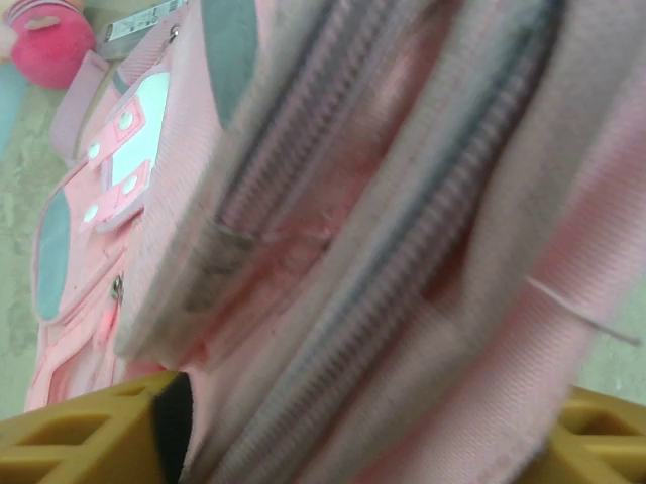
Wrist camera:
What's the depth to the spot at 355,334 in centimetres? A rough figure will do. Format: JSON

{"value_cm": 6}

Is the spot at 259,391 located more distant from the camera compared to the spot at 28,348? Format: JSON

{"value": false}

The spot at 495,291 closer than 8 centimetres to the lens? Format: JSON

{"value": true}

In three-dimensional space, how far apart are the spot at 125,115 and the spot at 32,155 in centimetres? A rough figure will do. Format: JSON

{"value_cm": 25}

